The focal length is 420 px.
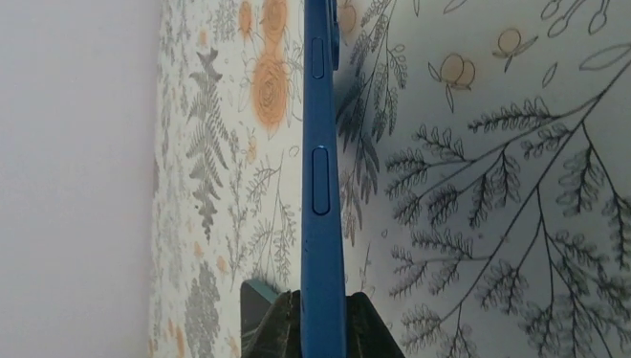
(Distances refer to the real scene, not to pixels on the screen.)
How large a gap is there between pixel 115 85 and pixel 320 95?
41.3 centimetres

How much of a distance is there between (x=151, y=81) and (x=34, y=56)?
111 mm

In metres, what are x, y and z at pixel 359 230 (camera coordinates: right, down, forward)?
(0.019, 0.022, 0.179)

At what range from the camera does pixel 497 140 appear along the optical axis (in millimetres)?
122

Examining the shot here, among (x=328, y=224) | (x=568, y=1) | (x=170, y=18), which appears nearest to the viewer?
(x=328, y=224)

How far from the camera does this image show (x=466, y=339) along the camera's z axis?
0.450 ft

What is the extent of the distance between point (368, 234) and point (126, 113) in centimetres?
38.3

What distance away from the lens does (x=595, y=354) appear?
105 millimetres

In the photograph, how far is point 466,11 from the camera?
0.13 m

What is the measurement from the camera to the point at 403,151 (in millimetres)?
154

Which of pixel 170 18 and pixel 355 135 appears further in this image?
pixel 170 18

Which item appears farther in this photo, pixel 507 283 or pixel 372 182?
pixel 372 182

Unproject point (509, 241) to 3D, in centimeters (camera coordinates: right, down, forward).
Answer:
(5.7, 1.8, 12.2)

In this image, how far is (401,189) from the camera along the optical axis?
15.6cm

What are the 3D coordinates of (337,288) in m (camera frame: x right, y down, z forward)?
(0.004, 0.019, 0.073)

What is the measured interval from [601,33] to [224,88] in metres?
0.24

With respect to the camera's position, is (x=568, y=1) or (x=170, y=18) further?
(x=170, y=18)

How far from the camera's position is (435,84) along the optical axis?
139 mm

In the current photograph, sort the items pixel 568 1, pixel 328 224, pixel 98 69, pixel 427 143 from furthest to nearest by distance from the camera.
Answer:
1. pixel 98 69
2. pixel 427 143
3. pixel 568 1
4. pixel 328 224

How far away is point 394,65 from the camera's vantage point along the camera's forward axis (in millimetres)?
154

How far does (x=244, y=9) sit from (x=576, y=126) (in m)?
0.21

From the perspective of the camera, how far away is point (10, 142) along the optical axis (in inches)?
16.15

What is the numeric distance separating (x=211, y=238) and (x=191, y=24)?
0.18 m
